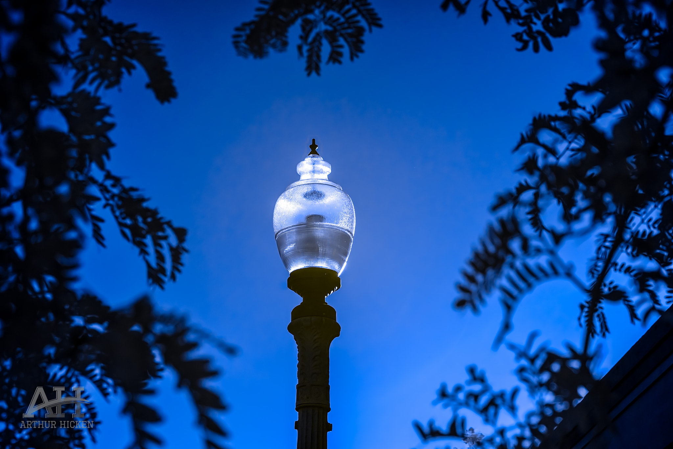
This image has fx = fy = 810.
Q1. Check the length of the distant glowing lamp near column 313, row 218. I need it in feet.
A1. Approximately 2.2 ft.

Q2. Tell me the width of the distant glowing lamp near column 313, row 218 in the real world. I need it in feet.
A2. Approximately 1.4 ft.

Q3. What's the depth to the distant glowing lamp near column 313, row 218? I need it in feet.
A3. Approximately 13.6 ft.

